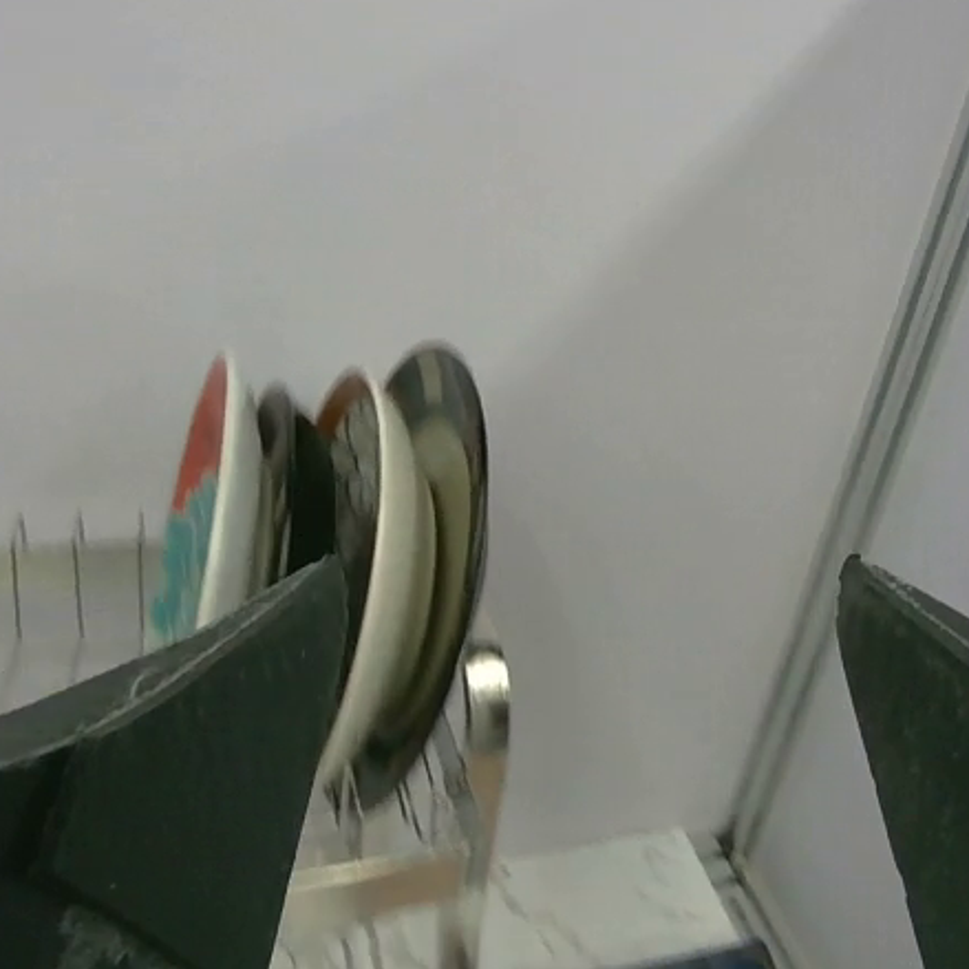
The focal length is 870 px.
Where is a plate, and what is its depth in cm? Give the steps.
Pixel: (387, 533)
Edges: (376, 385), (376, 725)
Size in pixels = 725 - 385 = 340 px
Actual size ≈ 13.7 cm
Distance = focal length * actual size / size in pixels = 870 * 13.7 / 340 = 35.1 cm
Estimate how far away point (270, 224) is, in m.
0.466
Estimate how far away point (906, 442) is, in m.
0.657
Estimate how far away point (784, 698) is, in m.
0.777
